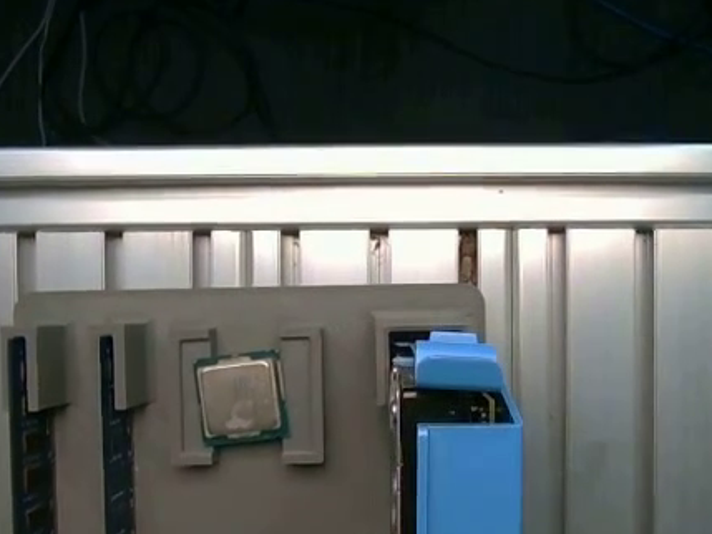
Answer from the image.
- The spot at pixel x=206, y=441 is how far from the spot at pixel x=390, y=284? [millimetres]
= 105
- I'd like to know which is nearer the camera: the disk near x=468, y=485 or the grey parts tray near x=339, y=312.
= disk
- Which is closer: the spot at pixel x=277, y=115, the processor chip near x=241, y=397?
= processor chip near x=241, y=397
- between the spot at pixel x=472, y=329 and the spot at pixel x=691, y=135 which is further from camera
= spot at pixel x=691, y=135
